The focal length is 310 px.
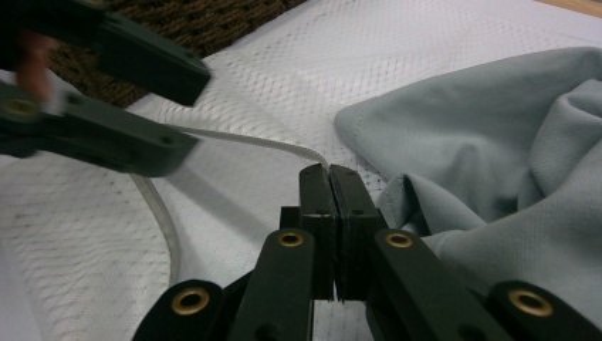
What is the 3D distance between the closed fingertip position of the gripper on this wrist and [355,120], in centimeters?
8.0

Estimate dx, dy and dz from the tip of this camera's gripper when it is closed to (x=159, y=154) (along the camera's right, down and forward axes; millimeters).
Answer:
(-60, -12, 0)

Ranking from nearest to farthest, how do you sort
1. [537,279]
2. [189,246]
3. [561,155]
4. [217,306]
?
[217,306]
[537,279]
[561,155]
[189,246]

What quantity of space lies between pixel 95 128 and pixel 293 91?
0.140m

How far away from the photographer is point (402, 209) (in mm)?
133

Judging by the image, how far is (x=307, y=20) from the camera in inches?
11.10

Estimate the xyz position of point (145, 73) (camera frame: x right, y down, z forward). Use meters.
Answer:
(-0.069, -0.043, 0.137)

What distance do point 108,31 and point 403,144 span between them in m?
0.144

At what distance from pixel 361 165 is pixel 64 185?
6.52 inches

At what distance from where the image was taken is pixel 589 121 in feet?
0.354

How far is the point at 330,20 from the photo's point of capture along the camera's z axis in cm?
28.3

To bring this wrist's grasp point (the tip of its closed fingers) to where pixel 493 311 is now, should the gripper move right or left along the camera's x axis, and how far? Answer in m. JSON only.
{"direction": "right", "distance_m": 0.026}

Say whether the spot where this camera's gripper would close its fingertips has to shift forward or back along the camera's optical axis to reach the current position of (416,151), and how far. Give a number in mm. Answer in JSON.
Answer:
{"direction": "forward", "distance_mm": 47}

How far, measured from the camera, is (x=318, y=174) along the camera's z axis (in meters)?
0.101

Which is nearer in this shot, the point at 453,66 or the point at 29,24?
the point at 29,24

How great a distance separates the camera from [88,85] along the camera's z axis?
0.629 feet

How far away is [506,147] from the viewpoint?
0.472 feet

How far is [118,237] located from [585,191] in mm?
184

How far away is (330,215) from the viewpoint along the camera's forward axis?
7.7 centimetres

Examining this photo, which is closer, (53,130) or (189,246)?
(53,130)

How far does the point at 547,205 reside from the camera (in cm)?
8.8

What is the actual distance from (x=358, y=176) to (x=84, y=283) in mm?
132

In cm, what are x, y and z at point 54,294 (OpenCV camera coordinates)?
(-10.8, 5.5, 13.5)

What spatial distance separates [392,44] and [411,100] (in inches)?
4.81

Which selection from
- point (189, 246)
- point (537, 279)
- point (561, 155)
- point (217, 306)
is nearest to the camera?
point (217, 306)

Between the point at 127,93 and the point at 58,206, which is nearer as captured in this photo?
the point at 58,206

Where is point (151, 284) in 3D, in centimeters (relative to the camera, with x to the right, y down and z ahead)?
(-6.7, 5.1, 13.7)
